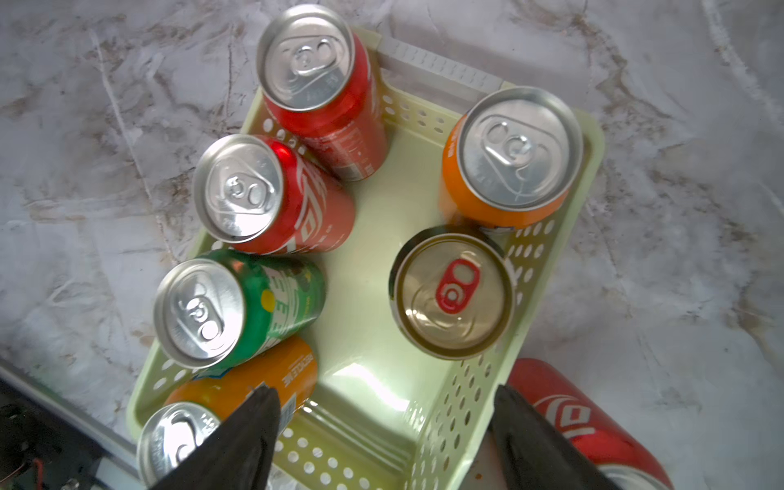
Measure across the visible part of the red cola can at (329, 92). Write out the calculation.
Physical span ≈ 6.1 cm
Endpoints: (267, 108), (375, 81)
Span in the image = √((375 - 267)² + (108 - 81)²) = 111 px
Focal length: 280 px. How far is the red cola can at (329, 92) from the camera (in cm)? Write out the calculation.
Distance from the camera = focal length × physical span / span in the image = 280 × 6.1 / 111 = 15.4 cm
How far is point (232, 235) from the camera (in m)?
0.149
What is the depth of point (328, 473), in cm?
21.6
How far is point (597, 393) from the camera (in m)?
0.221
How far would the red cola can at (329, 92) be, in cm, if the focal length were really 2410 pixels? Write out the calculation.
Distance from the camera = focal length × physical span / span in the image = 2410 × 6.1 / 111 = 132.4 cm
